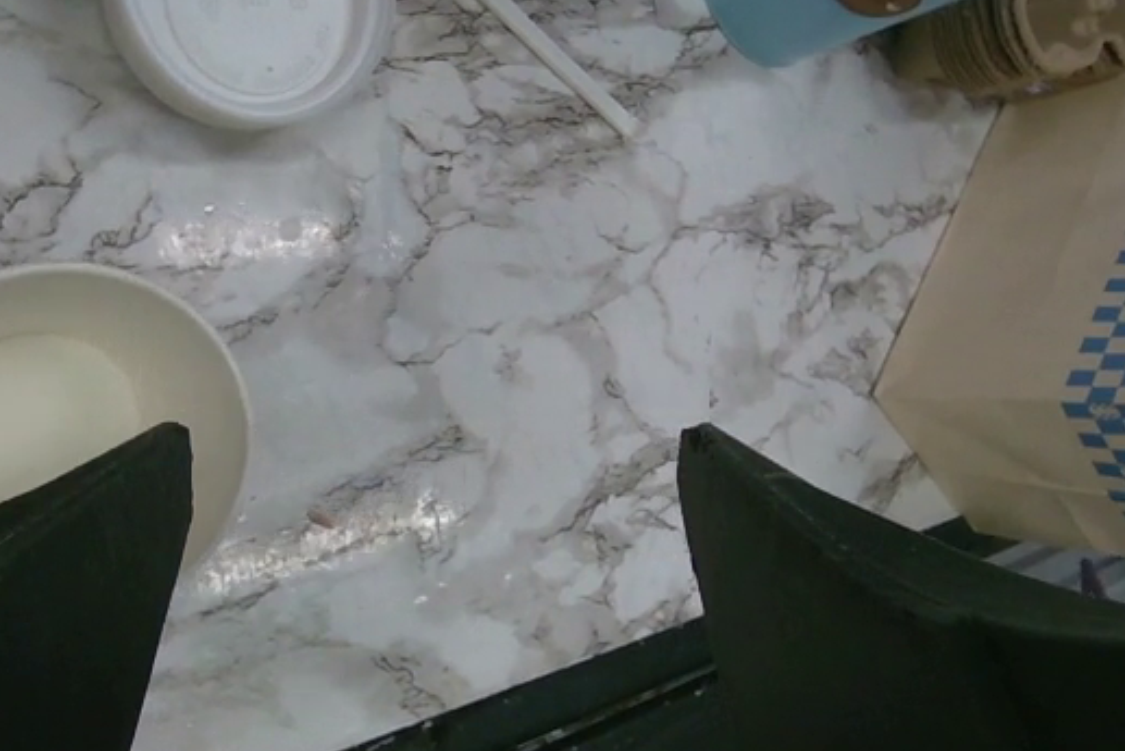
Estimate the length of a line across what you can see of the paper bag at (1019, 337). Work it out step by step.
Real size: about 30.1 cm
Opposite edges: (1019, 105), (1019, 536)
Apparent size = 536 - 105 = 431 px
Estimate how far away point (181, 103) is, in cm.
28.0
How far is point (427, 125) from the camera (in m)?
0.36
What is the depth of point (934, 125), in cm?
56.9
